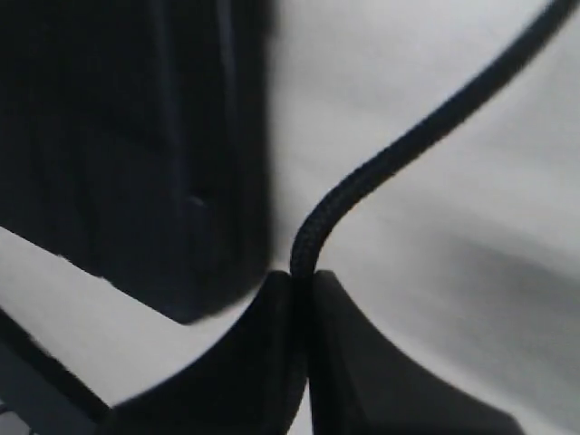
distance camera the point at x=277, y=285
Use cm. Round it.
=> 11 cm
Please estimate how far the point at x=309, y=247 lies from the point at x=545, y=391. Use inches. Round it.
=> 5 in
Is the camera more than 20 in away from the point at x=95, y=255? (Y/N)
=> N
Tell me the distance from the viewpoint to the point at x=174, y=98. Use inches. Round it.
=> 7 in
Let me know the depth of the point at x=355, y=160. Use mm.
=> 195 mm
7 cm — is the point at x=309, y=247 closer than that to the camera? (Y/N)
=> N
